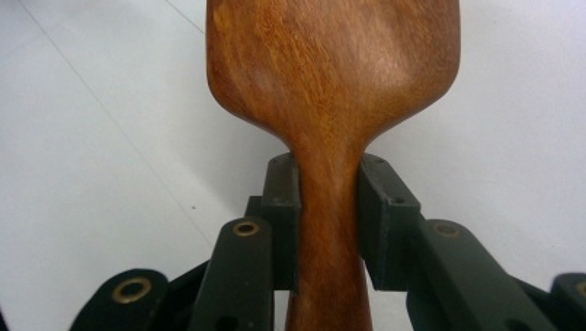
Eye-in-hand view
- Depth to the spot at pixel (x=162, y=157), please. [cm] Just the number.
= 20
- quick q: the spot at pixel (x=114, y=309) farther from cam than the spot at pixel (x=450, y=79)? Return a boolean.
= False
- Please tell me whether the spot at pixel (x=85, y=320) or the spot at pixel (x=207, y=177) is farther from the camera.
= spot at pixel (x=207, y=177)
- Range to the spot at pixel (x=226, y=147), in cm? Just the number.
= 20
- Distance of the spot at pixel (x=371, y=38) from the lens, in cm? Just the number.
= 8
- I'm wondering how far the spot at pixel (x=371, y=38) is from the spot at pixel (x=114, y=309). [cm] Just the number.
= 8
- how far is the spot at pixel (x=226, y=147) from the spot at pixel (x=85, y=320) in real life
[cm] Just the number.
= 16
- Estimate the true distance between the spot at pixel (x=450, y=79) and the spot at pixel (x=162, y=157). [cm] Just the number.
= 17
